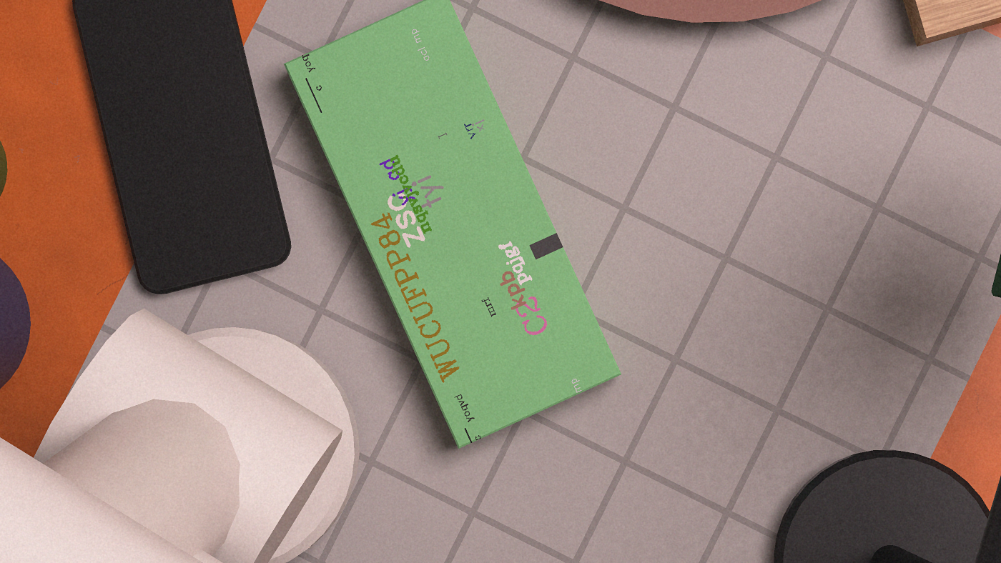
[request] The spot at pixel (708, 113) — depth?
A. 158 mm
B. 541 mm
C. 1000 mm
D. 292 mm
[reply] C
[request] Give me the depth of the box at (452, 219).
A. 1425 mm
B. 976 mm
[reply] B
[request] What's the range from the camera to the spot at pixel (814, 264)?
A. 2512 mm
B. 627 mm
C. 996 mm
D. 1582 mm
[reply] C
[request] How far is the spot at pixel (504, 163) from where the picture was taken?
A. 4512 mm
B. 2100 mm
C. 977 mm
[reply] C
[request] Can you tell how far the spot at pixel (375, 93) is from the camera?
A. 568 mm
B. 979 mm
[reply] B
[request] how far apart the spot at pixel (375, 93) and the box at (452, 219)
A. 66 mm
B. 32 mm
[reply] A
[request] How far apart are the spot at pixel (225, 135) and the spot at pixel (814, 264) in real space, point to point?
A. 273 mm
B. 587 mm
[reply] A
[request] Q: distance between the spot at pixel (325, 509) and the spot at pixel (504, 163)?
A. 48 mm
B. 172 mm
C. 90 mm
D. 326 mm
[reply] B
